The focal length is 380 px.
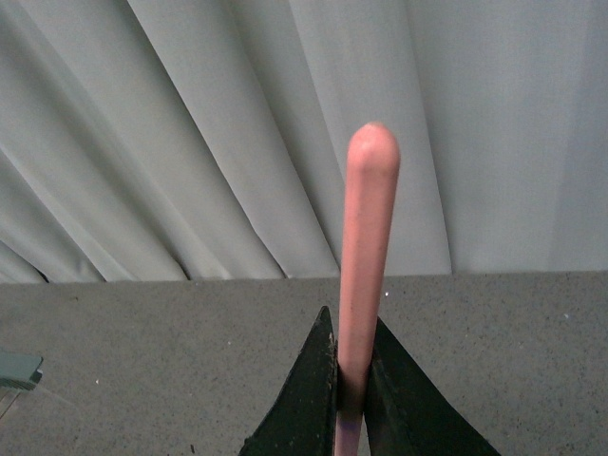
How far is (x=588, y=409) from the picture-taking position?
315 mm

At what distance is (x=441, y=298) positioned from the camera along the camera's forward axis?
44.0 cm

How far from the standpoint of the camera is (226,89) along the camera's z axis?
1.122 feet

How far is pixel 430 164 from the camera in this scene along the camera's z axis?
1.207 feet

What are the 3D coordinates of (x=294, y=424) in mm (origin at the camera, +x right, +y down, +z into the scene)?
(-2, 31, 61)

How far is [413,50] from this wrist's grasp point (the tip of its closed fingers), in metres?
0.282

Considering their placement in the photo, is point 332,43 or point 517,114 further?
point 517,114

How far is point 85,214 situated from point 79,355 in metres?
0.225

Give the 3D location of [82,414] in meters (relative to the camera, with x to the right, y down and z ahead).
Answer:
(-0.297, 0.244, 0.500)

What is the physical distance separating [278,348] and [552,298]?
31.1 centimetres

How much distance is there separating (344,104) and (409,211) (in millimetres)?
143

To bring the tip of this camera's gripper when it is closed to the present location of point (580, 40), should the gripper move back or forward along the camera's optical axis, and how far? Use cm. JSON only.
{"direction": "forward", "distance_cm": 15.3}

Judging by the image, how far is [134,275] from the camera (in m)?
0.657

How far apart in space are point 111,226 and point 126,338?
174 mm

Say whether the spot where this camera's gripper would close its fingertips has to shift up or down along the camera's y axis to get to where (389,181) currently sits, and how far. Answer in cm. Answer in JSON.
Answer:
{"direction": "up", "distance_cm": 3.0}

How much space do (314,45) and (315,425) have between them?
286mm

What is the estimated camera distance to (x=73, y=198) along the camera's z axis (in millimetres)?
536

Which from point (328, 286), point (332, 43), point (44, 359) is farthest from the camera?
point (44, 359)

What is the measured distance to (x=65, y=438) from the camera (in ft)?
1.585

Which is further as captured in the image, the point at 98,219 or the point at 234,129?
the point at 98,219

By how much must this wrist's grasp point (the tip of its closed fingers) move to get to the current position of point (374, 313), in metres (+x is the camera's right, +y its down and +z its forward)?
(0.006, -0.007, -0.028)

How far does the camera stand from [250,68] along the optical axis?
35.0 centimetres

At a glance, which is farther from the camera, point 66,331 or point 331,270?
point 66,331

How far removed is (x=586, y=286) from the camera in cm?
39.0

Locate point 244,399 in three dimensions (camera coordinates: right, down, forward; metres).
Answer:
(-0.069, 0.192, 0.434)

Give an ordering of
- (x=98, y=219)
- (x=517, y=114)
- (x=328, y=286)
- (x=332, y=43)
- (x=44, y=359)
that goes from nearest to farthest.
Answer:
1. (x=332, y=43)
2. (x=517, y=114)
3. (x=328, y=286)
4. (x=98, y=219)
5. (x=44, y=359)

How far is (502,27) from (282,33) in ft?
0.562
